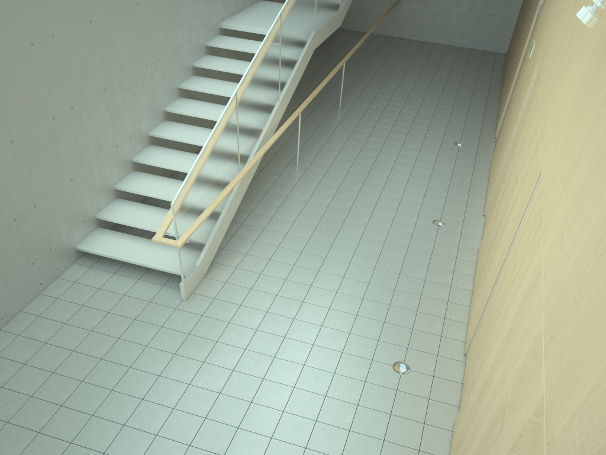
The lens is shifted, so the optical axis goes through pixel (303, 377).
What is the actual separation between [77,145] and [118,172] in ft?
2.78

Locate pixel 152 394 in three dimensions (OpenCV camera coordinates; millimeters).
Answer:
(-1433, 153, 4784)

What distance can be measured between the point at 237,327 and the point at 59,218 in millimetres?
2384

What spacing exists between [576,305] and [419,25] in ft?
47.9

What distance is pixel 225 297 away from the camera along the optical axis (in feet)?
19.1

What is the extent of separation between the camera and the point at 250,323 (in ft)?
18.2

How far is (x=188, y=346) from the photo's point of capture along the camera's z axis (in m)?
5.25

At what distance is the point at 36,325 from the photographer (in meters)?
5.33

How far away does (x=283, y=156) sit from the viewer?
840 cm

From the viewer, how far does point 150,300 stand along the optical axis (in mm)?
5704

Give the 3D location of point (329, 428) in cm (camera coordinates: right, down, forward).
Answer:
(24, 46, 463)

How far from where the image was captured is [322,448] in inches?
176

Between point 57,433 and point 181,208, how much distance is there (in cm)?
249

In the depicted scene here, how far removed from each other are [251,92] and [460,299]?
3.51 metres

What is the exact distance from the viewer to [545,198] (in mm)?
3415

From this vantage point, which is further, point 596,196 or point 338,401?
point 338,401

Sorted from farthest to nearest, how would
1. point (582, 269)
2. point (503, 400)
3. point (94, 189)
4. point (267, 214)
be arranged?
point (267, 214) → point (94, 189) → point (503, 400) → point (582, 269)

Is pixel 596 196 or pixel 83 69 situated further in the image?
pixel 83 69

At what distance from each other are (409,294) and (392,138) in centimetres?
458

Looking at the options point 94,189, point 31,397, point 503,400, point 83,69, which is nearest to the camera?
point 503,400

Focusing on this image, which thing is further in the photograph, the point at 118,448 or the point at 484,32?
the point at 484,32

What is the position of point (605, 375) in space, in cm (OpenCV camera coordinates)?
(101, -1, 168)

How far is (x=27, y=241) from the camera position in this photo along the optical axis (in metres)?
5.30
